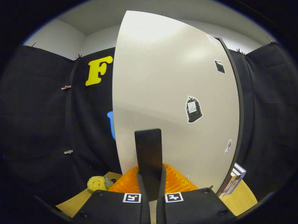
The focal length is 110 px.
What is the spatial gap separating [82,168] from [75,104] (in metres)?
0.705

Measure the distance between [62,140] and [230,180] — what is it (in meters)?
1.258

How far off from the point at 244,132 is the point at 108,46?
4.779ft

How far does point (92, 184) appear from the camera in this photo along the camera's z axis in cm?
47.0

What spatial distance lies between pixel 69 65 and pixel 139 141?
1.291 meters

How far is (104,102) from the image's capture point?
2.593 ft

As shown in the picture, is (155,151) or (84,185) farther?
(84,185)

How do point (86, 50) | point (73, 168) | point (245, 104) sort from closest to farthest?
point (245, 104), point (73, 168), point (86, 50)

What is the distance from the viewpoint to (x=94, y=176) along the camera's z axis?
768 mm

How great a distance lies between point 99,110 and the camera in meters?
0.800

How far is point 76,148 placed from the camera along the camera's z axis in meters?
0.807

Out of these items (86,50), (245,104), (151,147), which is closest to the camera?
(151,147)

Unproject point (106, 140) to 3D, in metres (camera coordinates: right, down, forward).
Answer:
(-0.339, 0.250, 0.786)

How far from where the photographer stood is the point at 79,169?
753 mm

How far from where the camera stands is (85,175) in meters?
0.751

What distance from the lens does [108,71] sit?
789 millimetres

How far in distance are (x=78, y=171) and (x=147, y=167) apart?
1107 millimetres

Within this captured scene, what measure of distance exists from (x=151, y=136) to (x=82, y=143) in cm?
98.4

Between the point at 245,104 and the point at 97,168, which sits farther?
the point at 97,168

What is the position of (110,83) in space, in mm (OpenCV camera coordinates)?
(-296, -256, 783)

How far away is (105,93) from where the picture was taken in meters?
0.791

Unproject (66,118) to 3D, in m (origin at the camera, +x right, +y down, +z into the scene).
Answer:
(-0.761, 0.053, 0.792)

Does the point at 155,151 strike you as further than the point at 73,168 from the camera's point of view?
No
